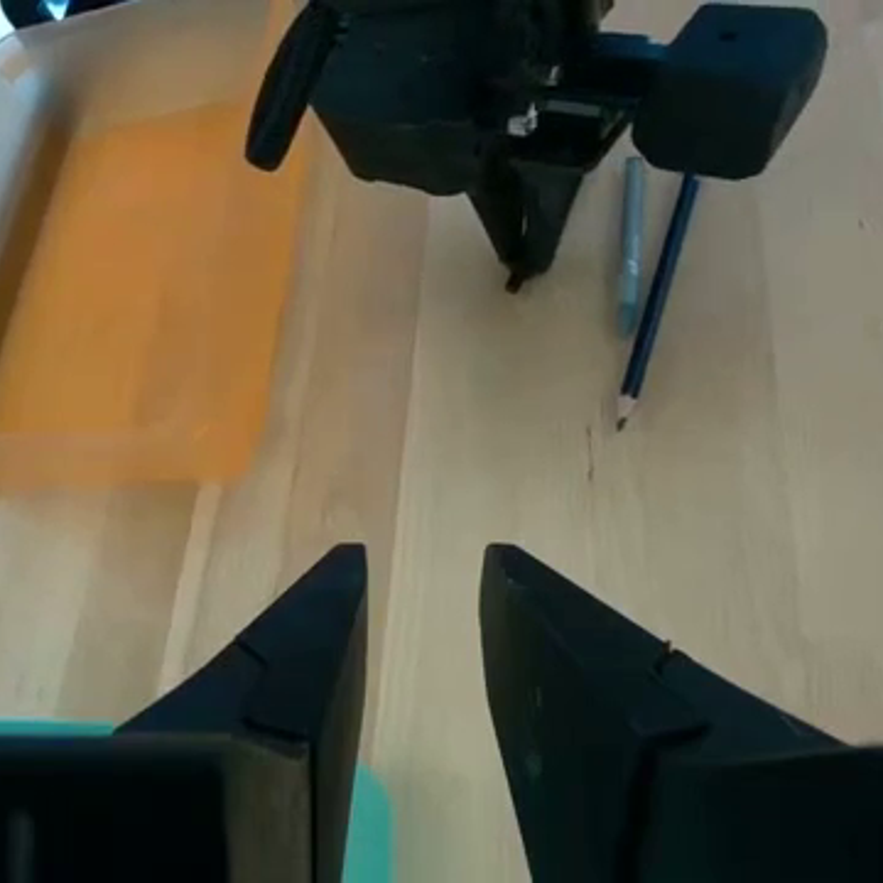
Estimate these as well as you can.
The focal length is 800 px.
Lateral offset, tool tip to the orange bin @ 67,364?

left 163 mm

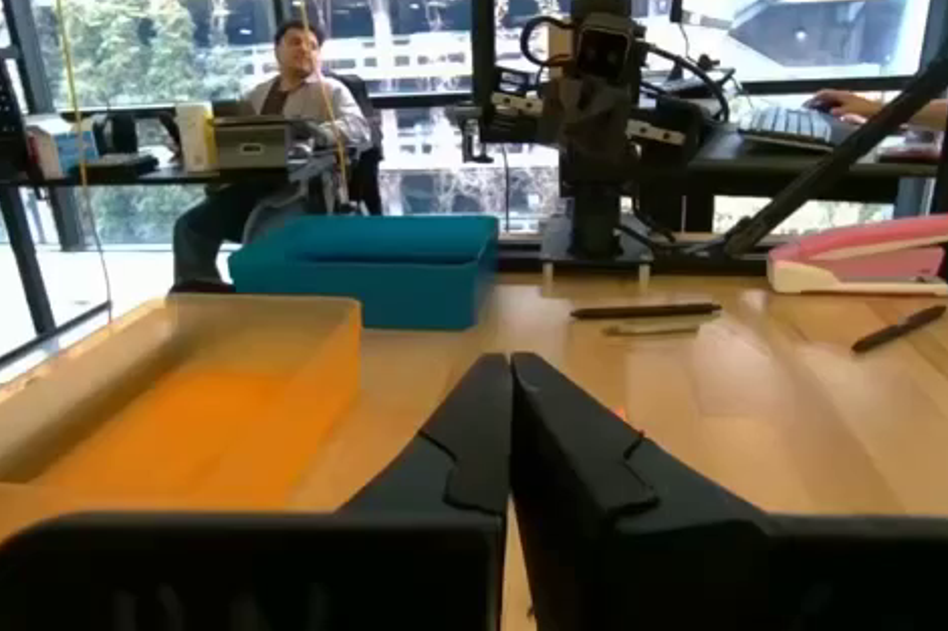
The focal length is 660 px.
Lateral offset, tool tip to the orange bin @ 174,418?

left 218 mm

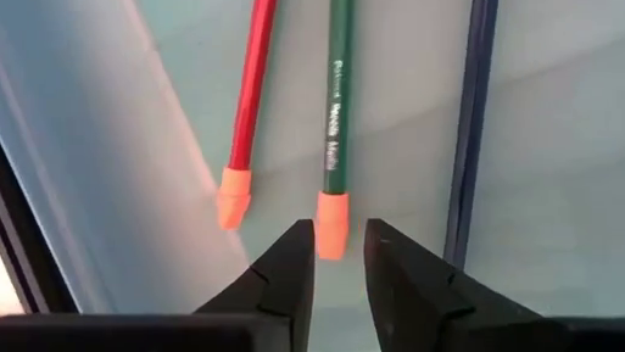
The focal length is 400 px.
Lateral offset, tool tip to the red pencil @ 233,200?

left 36 mm

